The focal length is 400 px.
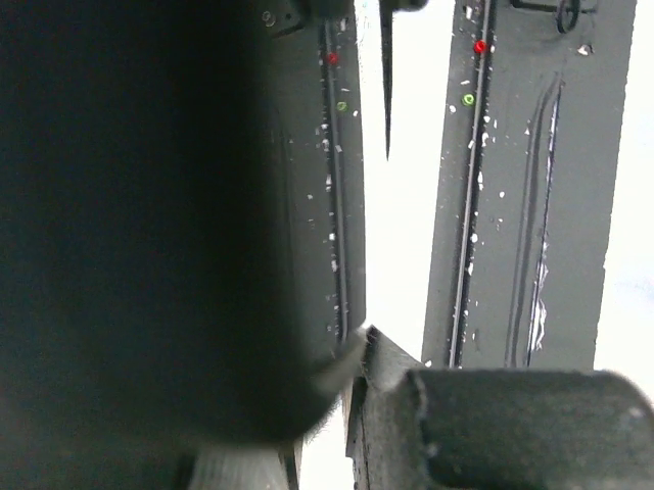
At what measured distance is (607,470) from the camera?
2.9cm

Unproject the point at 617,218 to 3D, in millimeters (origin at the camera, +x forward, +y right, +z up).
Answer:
(340, 250, 26)

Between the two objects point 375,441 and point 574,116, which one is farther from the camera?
point 574,116

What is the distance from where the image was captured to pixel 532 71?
32.9 cm

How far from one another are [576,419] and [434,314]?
320mm

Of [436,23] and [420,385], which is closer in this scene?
[420,385]

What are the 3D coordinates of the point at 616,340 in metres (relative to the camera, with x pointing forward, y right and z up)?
(0.347, 0.254, -0.081)

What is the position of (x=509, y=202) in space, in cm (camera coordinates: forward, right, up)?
(33.5, 15.3, 3.9)

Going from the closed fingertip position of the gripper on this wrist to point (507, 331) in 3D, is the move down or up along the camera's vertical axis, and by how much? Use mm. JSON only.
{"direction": "down", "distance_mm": 52}

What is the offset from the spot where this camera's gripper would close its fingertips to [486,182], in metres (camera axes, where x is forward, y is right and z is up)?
(0.183, 0.135, 0.075)

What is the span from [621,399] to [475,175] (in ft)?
1.08

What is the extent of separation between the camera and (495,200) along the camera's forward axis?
33.4 centimetres

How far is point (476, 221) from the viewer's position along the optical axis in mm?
334

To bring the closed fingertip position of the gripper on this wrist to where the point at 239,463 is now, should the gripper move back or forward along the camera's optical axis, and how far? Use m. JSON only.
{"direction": "back", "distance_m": 0.094}

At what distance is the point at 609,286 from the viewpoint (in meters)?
0.34

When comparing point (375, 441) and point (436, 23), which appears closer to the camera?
point (375, 441)

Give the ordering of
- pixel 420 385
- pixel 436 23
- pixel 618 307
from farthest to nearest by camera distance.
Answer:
1. pixel 618 307
2. pixel 436 23
3. pixel 420 385

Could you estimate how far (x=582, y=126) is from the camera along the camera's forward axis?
33.2 cm

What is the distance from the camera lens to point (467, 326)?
0.34 metres

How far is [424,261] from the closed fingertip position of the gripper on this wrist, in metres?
0.21

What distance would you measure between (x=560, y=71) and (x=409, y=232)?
184mm

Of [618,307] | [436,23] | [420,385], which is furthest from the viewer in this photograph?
[618,307]

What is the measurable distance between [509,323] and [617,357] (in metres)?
0.10

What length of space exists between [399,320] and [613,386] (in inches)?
12.30

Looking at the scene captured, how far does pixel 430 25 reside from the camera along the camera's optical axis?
32.4 cm

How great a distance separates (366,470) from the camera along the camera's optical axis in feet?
0.24

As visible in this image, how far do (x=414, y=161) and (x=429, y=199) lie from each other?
34mm
